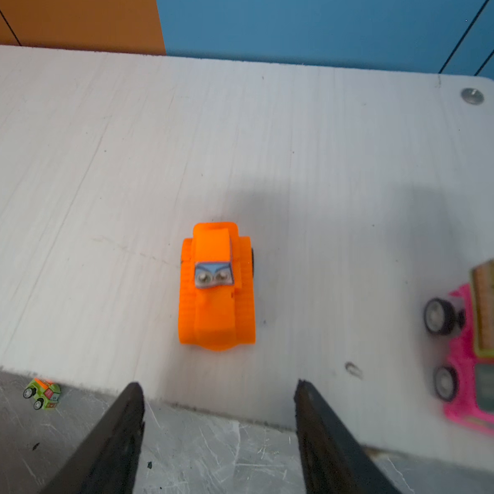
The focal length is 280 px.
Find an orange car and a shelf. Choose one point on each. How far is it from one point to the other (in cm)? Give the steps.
Orange car: at (216, 288), depth ≈ 9.8 cm
Shelf: at (2, 168), depth ≈ 16.0 cm
Offset in the image plane ≈ 13.4 cm
Depth offset = 16.0 − 9.8 = 6.2 cm
Total distance = √(offset in the image plane² + depth offset²) = √(13.4² + 6.2²) = 14.8 cm
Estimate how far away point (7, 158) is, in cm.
16.3
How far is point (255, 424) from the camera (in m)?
0.101
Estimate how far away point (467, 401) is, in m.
0.090
